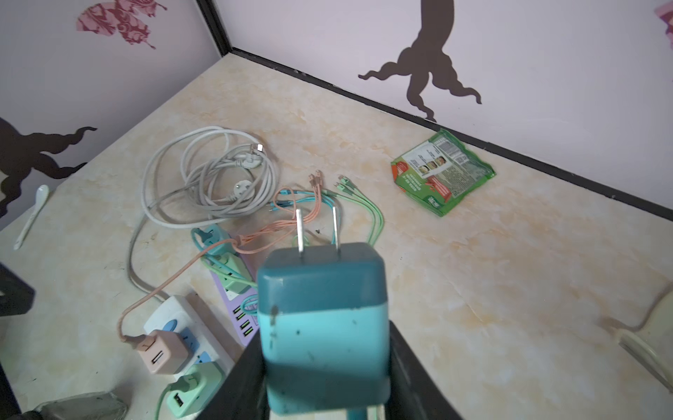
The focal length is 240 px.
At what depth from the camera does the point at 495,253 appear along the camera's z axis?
1.133ft

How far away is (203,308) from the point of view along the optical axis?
1.155ft

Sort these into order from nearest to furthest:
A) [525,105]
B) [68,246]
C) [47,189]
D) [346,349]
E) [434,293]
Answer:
[346,349] < [434,293] < [525,105] < [68,246] < [47,189]

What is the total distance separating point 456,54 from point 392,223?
297 millimetres

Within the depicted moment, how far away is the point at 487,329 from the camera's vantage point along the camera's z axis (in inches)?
11.88

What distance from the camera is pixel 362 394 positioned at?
73 millimetres

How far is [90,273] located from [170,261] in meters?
0.140

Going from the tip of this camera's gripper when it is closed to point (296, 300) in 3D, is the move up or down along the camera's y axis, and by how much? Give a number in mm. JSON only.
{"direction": "up", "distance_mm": 22}

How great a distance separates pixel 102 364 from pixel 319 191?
1.267ft

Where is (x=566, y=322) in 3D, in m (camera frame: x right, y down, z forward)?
(0.302, 0.145, 0.297)

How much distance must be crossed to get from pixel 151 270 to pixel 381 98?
55.1cm

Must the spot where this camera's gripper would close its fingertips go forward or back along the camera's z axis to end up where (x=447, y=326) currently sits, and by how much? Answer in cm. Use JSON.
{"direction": "forward", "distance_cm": 21.4}

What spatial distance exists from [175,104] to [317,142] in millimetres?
396

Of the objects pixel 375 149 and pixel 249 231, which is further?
pixel 375 149

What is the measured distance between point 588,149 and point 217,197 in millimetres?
639

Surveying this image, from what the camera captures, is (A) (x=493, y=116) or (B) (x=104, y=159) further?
(B) (x=104, y=159)

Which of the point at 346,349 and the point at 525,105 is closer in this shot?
the point at 346,349

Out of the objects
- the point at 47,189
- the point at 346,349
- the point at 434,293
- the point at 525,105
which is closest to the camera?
the point at 346,349

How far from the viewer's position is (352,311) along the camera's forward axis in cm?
7.1

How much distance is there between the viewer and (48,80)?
1.570 ft

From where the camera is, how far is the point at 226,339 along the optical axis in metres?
0.329

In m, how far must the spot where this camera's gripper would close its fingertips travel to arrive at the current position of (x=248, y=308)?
0.261

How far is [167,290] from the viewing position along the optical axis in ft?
1.217

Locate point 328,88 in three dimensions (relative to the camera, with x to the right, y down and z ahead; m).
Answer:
(0.005, -0.260, 0.589)

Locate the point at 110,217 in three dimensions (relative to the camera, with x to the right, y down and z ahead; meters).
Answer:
(-0.413, 0.033, 0.450)

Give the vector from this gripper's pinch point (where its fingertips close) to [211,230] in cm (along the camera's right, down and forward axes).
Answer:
(-15.9, -1.0, 23.5)

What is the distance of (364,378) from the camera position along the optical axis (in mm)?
72
